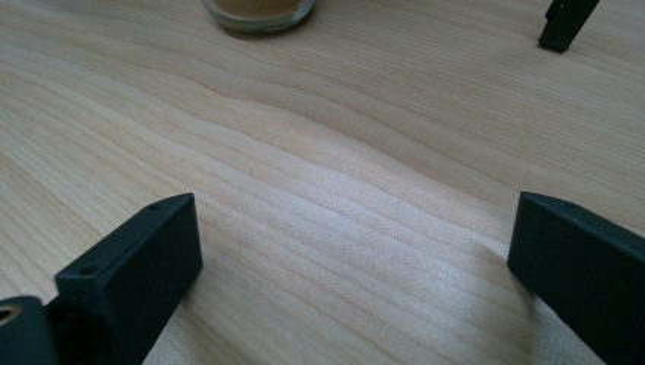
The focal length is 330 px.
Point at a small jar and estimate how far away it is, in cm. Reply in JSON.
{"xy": [247, 15], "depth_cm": 14.9}
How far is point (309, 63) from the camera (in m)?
0.143
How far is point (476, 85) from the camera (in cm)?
13.6
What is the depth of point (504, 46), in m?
0.153
